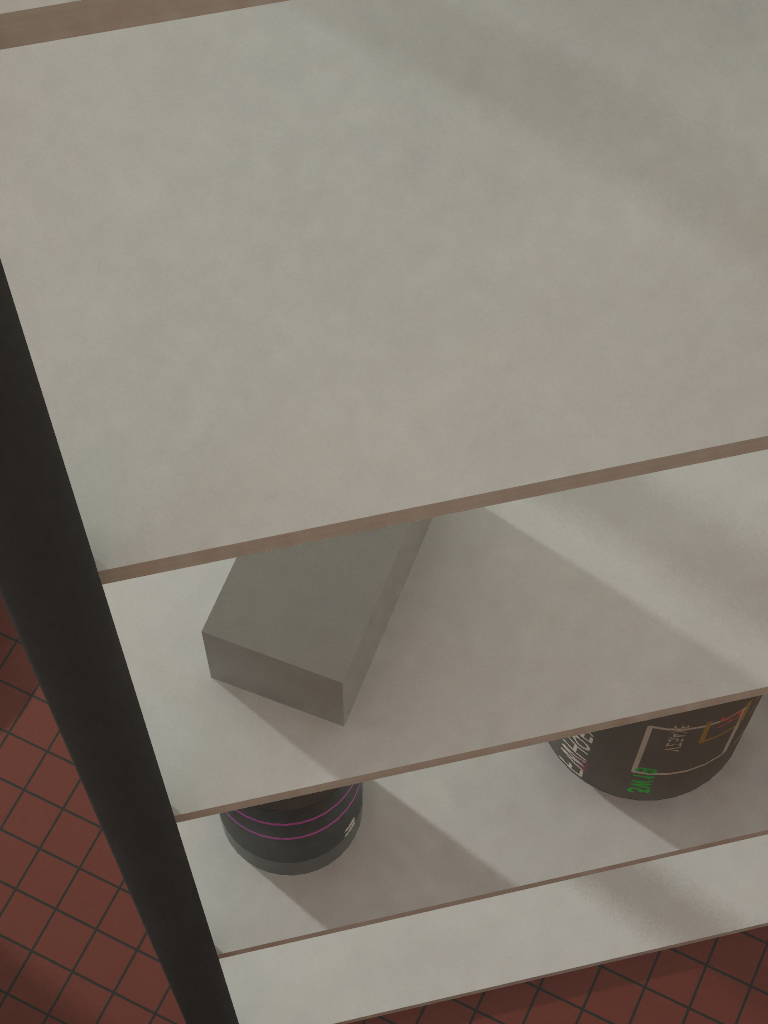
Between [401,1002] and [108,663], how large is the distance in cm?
42.6

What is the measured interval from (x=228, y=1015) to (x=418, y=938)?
0.397 ft

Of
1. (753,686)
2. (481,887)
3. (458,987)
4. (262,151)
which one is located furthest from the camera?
(458,987)

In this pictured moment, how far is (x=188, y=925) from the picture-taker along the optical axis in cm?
54.6

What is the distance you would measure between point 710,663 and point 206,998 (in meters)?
0.232

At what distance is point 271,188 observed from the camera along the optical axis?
391 millimetres

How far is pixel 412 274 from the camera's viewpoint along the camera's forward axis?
0.381 m

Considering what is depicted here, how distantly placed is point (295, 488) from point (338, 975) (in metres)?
0.449

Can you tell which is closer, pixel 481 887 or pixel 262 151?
pixel 262 151

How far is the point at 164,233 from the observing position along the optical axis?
0.385 m

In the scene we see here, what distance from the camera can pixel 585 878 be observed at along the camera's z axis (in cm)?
77.9

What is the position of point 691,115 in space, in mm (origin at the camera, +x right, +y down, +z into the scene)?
(67, -87, 400)

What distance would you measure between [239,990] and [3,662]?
18.7 cm

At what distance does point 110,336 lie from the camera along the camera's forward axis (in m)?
0.373

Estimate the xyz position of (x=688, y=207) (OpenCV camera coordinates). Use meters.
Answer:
(0.065, -0.065, 0.389)

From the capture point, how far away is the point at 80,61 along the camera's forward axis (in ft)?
1.334

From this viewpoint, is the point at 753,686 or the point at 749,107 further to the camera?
the point at 753,686

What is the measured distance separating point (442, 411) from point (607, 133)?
8.0 cm

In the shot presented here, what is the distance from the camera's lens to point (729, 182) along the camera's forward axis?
1.286ft

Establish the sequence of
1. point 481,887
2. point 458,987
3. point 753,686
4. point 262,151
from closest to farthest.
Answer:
1. point 262,151
2. point 753,686
3. point 481,887
4. point 458,987

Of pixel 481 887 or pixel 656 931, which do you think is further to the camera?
pixel 656 931

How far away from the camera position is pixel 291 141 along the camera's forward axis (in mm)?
396

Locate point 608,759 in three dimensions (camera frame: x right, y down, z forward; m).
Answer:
(0.075, 0.083, 0.610)
